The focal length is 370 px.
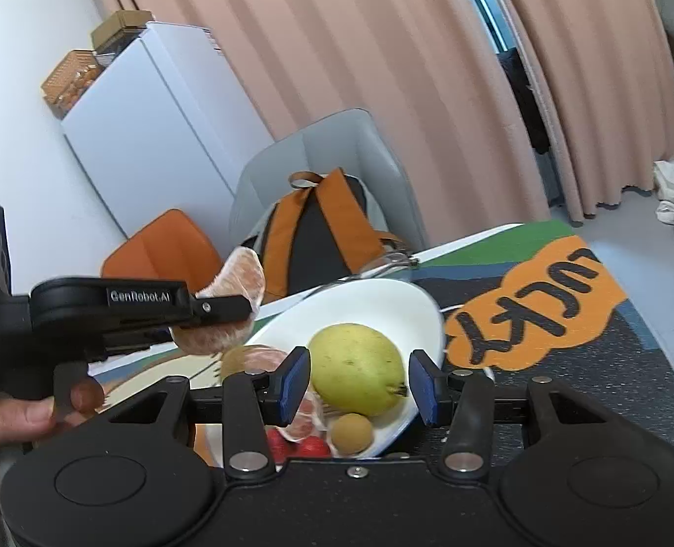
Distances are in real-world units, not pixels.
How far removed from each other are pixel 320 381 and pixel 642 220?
5.368ft

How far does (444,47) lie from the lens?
1.136 metres

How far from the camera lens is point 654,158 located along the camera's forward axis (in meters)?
1.162

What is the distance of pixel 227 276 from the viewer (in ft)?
0.848

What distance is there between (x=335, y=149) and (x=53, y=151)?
3.531 ft

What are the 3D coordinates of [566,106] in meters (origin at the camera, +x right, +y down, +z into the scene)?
(0.895, -0.659, 1.129)

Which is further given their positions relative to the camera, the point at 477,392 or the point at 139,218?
the point at 139,218

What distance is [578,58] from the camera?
1.011 m

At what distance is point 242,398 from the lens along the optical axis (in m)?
0.084

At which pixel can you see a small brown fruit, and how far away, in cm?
(352, 433), 21.5 cm

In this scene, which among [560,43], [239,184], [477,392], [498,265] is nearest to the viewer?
[477,392]

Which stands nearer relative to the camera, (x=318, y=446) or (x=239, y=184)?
(x=318, y=446)

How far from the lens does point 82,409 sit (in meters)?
0.146

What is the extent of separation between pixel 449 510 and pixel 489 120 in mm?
1487

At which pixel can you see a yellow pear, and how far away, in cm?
(357, 369), 22.1 cm

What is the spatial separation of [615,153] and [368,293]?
1.561 meters

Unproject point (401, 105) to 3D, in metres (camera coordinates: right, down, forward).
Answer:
(0.243, -0.648, 1.293)

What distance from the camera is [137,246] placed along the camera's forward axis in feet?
3.656

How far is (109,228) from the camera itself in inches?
46.18

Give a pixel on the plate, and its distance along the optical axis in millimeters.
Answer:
(396,298), 301 millimeters
